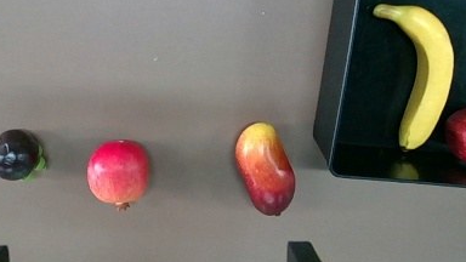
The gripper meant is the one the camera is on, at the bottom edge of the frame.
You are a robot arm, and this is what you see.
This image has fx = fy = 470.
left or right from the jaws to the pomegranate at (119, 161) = left
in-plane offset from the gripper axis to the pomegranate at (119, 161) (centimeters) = left by 6.4, then down by 7.4
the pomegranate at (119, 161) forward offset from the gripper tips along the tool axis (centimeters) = 39.4
